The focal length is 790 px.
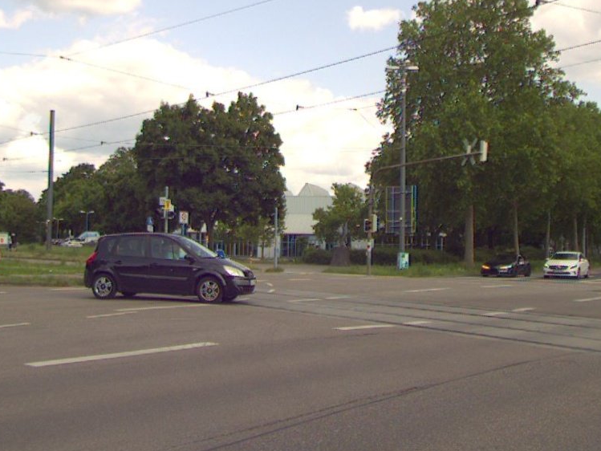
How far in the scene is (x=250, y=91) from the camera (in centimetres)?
6500

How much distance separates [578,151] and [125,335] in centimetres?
5854

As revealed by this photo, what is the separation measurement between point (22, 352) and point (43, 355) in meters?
0.25

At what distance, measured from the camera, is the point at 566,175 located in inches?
2499

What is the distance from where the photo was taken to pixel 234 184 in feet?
193

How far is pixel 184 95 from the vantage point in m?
59.5

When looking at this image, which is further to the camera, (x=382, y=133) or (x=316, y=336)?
(x=382, y=133)

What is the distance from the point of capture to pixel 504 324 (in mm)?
14183

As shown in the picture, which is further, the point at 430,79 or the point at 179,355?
the point at 430,79

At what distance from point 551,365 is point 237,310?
270 inches

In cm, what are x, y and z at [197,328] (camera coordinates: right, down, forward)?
(-155, 148, 1176)

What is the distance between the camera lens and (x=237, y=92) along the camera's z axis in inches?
2487

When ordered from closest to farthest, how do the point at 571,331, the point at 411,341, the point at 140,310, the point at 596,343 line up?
the point at 411,341, the point at 596,343, the point at 571,331, the point at 140,310

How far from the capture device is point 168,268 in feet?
60.3

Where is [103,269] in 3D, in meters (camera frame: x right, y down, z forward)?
(-4.81, 1.03, 18.84)

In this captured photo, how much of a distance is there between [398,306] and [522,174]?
136 ft

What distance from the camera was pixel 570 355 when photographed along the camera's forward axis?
10.3 m

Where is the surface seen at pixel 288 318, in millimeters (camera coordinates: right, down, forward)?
(-225, 1529, 13544)

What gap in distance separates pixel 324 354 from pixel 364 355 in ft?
1.71

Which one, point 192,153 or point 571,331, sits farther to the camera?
point 192,153

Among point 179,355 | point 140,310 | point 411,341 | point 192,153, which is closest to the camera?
point 179,355

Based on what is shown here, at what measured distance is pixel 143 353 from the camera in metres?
9.43

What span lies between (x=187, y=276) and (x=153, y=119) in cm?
4467
